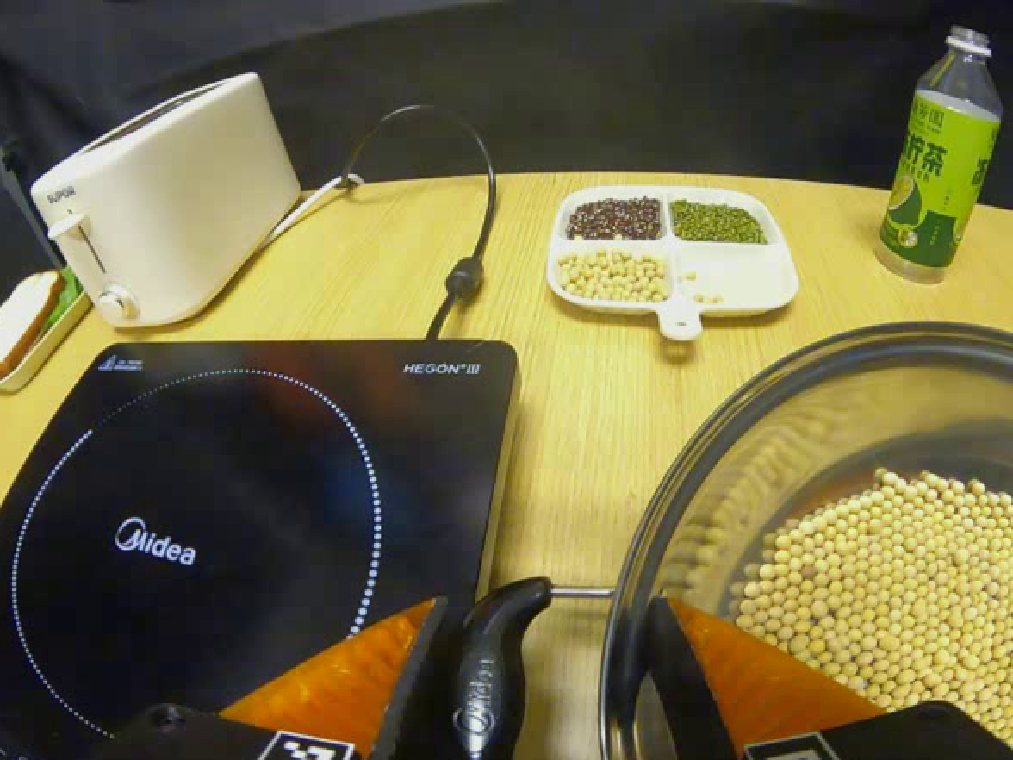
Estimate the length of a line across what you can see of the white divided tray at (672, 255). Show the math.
Real size ≈ 15.0 cm
Opposite edges: (546, 263), (793, 263)
Apparent size = 793 - 546 = 247 px
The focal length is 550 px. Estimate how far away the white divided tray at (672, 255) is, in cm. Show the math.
Depth = focal length · real size / apparent size = 550 · 15.0 / 247 = 33.4 cm
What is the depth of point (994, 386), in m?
0.173
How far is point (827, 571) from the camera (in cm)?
17.3
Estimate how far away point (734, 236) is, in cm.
33.2
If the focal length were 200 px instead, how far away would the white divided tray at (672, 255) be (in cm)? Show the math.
Depth = focal length · real size / apparent size = 200 · 15.0 / 247 = 12.1 cm
